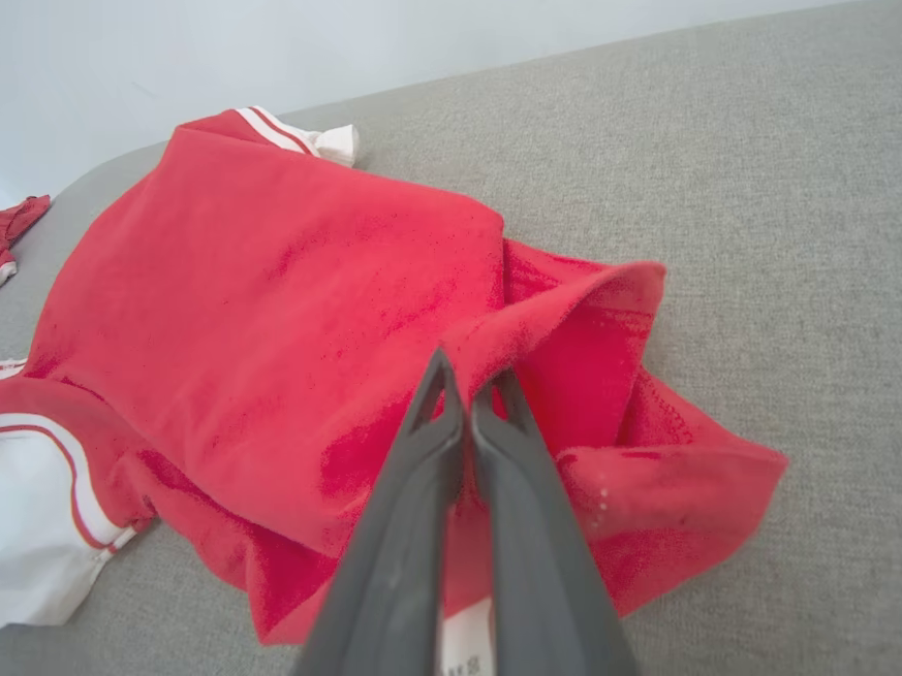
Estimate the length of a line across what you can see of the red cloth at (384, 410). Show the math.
Physical size ≈ 16.4 cm
Endpoints: (249, 594), (509, 241)
Apparent size = sqrt((509 - 249)^2 + (594 - 241)^2) = 438 px
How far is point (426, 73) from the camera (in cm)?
57.8
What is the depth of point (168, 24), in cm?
61.1
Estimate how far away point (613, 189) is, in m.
0.242
